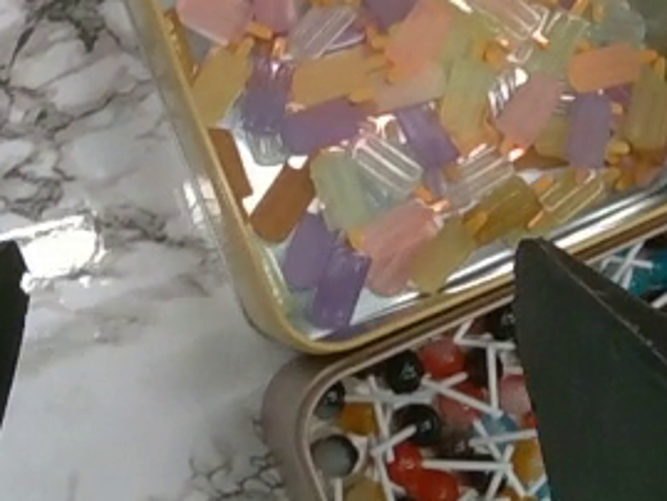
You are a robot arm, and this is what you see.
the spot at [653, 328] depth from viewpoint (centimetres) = 10.6
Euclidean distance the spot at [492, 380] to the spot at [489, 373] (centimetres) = 0.3
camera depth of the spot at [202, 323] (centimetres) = 33.6
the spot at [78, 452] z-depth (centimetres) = 32.4
